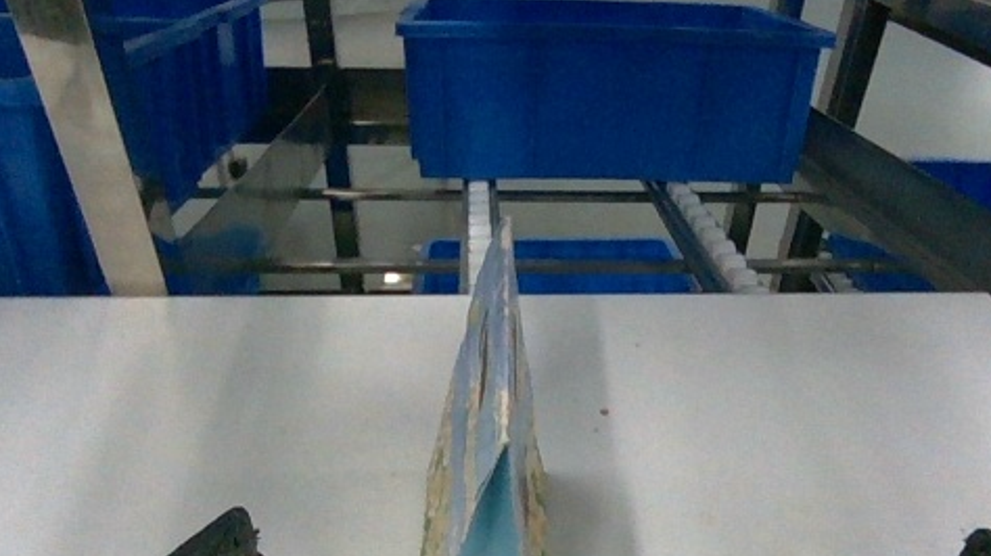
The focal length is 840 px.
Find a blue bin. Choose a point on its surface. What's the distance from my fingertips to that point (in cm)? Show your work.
Where the fingertips would meet: pixel (611, 539), depth ≈ 10.1 cm
Blue bin: pixel (525, 86), depth ≈ 88.4 cm
Ahead = object depth - fingertip depth = 88.4 - 10.1 = 78.3 cm
Right of the fingertips ≈ -2.0 cm
Down from the fingertips ≈ -30.2 cm
Total distance = √(ahead² + right² + down²) = √(78.3² + (-2.0)² + (-30.2)²) = 83.9 cm
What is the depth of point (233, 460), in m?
0.43
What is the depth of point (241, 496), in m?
0.41
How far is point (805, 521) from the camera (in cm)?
41.0
